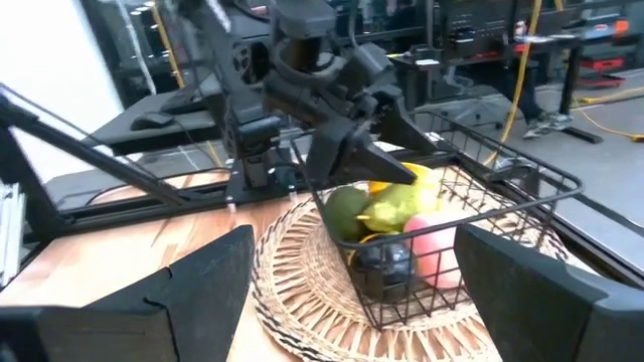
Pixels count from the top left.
<question>Could you work out how far sideways the hand has to go to line up with the basket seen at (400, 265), in cm? Number only. Positive means right.</question>
<answer>5.3</answer>
<question>54 cm forward along the gripper axis — would that still leave it short of the green fruit seen at (347, 201)?</question>
<answer>no</answer>
<question>For the basket, give the up-or-down offset from the gripper's boresight in the wrist image. Give it in cm. Number only. Positive means up.</question>
<answer>-11.8</answer>
<question>If the end effector travels 31 cm straight along where it's pointed, does it stop short of the basket?</question>
<answer>no</answer>
